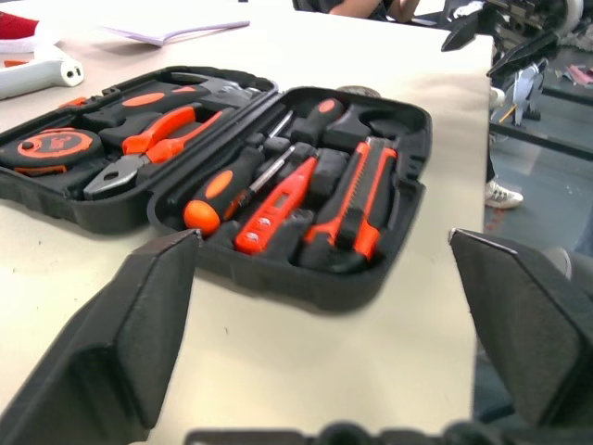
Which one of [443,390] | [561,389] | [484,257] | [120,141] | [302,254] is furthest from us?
[120,141]

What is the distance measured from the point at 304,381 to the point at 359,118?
0.24 m

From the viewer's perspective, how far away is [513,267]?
2.91 inches

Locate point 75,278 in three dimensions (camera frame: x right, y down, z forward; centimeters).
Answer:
(-11.7, 2.8, 19.2)

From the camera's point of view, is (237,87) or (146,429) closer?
(146,429)

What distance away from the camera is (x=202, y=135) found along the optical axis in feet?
0.87

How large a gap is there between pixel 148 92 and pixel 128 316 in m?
0.33

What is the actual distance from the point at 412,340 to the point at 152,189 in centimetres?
16.5

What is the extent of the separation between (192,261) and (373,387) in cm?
10.2

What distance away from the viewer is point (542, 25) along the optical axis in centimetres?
38.1

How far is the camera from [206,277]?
199mm

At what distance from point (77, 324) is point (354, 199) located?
0.18m

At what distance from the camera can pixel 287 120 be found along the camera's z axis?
1.049ft

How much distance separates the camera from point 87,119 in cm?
28.9

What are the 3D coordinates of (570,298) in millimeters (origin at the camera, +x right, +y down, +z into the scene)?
(48, 13, 64)

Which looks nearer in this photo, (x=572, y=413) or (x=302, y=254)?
(x=572, y=413)

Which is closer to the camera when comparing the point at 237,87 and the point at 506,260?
the point at 506,260

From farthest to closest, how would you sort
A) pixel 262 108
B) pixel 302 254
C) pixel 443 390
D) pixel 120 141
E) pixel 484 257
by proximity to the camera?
pixel 262 108, pixel 120 141, pixel 302 254, pixel 443 390, pixel 484 257

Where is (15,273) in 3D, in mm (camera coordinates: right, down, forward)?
(-150, 25, 193)

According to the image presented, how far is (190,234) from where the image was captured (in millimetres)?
98

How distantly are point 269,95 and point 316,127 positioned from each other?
69mm

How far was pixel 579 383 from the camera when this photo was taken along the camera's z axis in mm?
61

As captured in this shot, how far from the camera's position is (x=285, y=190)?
231mm
